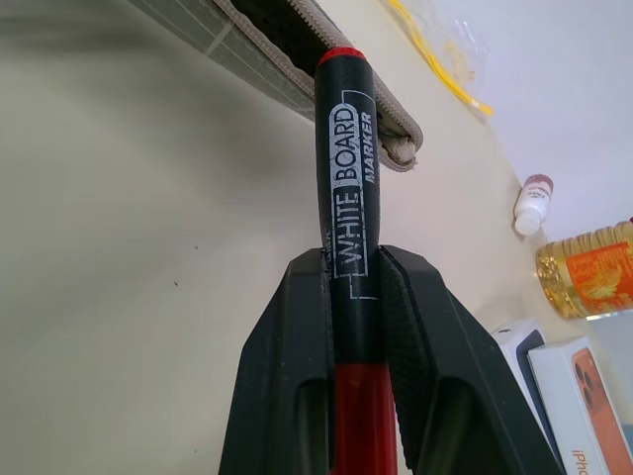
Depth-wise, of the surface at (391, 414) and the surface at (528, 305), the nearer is the surface at (391, 414).
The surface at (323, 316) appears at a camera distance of 3 inches.
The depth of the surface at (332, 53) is 4 inches.
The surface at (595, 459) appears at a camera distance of 11 inches.
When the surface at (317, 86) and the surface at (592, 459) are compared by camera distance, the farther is the surface at (592, 459).
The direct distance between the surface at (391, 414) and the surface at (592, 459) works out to 12 inches.
